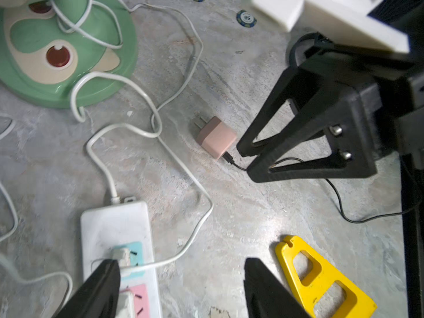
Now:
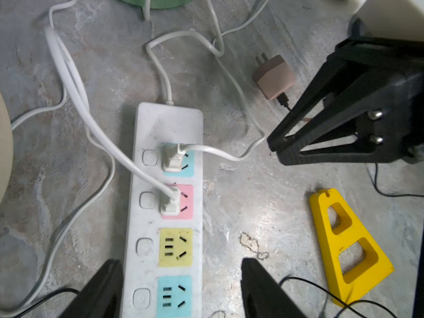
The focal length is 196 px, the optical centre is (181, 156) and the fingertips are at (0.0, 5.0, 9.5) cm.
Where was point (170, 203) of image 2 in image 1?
[121, 317]
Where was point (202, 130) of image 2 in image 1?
[148, 222]
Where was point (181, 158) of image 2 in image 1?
[128, 259]
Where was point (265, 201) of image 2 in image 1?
[229, 267]
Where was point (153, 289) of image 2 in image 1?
out of view
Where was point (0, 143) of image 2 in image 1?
out of view
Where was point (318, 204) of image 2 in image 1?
[283, 257]
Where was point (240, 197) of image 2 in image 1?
[203, 270]
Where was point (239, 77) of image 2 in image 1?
[184, 144]
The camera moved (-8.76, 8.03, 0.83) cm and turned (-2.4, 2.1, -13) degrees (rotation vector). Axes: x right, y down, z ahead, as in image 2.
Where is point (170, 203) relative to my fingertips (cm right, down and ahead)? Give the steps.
Same point in image 1: (121, 317)
Lens distortion: small
With the camera's turn undone = (121, 317) rotated by (2.4, -2.1, 13) degrees = (82, 288)
Parallax in x = 82 - 170 = -88 px
Pixels from centre = 82 - 181 = -99 px
Depth = (focal length * move right - pixels from centre * move ahead) / parallax = (196 * (-8.76) - (-99) * 0.83) / (-88) = (-1716.96 - (-82.17)) / (-88) = -1634.79 / (-88) = 18.6 cm
Right of the camera: about -1.0 cm
Down from the camera: about 4.2 cm
From the fingertips = (right, down, depth) - fingertips = (-1.0, 4.2, 18.6) - (0.0, 5.0, 9.5) = (-1.0, -0.8, 9.1) cm
Would the fingertips close on that exact spot? no
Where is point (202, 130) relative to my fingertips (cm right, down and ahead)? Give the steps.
Same point in image 1: (148, 222)
Lens distortion: small
With the camera's turn undone = (148, 222) rotated by (2.4, -2.1, 13) degrees = (128, 204)
Parallax in x = 128 - 202 = -74 px
Pixels from centre = 128 - 181 = -53 px
Depth = (focal length * move right - pixels from centre * move ahead) / parallax = (196 * (-8.76) - (-53) * 0.83) / (-74) = (-1716.96 - (-43.99)) / (-74) = -1672.97 / (-74) = 22.6 cm
Right of the camera: about 2.4 cm
Down from the camera: about -2.8 cm
From the fingertips = (right, down, depth) - fingertips = (2.4, -2.8, 22.6) - (0.0, 5.0, 9.5) = (2.4, -7.8, 13.1) cm
Would the fingertips close on that exact spot? no
